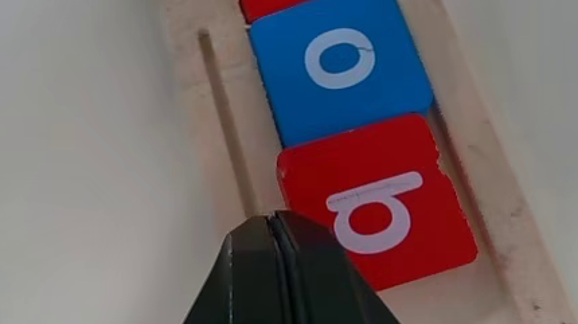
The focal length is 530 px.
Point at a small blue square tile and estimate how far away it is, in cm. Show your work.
Location: (340, 66)
Endpoints: (265, 87), (413, 41)
Size in pixels = sqrt((413 - 265)^2 + (87 - 41)^2) = 155 px
Actual size ≈ 3.3 cm
Distance = focal length * actual size / size in pixels = 530 * 3.3 / 155 = 11.3 cm
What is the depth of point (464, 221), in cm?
9.9
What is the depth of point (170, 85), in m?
0.133
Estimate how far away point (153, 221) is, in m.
0.128
